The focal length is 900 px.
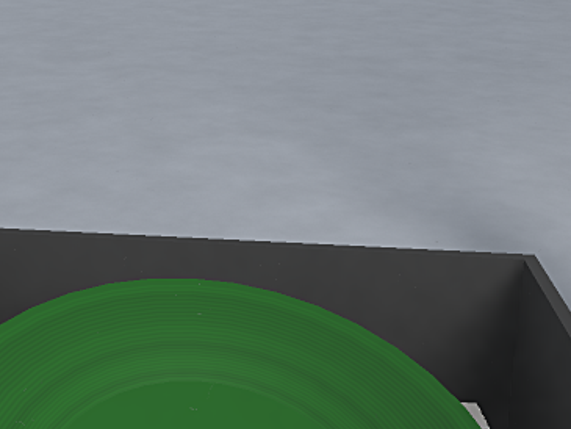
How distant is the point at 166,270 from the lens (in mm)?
411

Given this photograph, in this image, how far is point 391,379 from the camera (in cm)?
32.3

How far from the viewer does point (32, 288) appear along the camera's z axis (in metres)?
0.416

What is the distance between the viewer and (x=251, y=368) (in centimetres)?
32.6

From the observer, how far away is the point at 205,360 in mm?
325

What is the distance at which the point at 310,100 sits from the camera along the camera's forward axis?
46.41 inches

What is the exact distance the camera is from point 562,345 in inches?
13.82

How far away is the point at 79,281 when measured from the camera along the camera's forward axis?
0.414 metres
